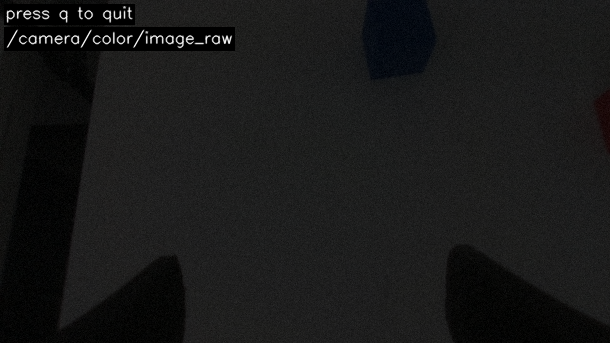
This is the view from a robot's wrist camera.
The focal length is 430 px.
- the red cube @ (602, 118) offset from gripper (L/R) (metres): 0.256 to the right
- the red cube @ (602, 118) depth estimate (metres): 0.377
